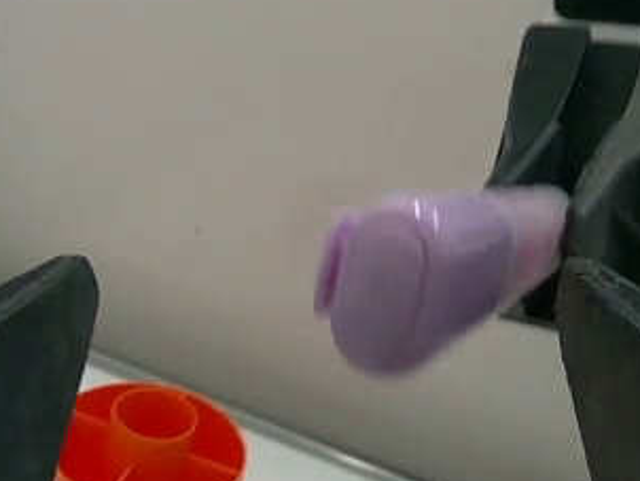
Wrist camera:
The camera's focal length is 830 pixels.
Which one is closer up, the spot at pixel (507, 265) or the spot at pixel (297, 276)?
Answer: spot at pixel (507, 265)
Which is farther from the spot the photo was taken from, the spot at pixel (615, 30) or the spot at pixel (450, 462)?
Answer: spot at pixel (450, 462)
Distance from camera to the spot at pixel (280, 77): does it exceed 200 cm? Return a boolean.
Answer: false
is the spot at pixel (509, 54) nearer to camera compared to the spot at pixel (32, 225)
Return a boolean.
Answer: true
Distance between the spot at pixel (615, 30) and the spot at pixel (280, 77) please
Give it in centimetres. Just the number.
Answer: 53.6
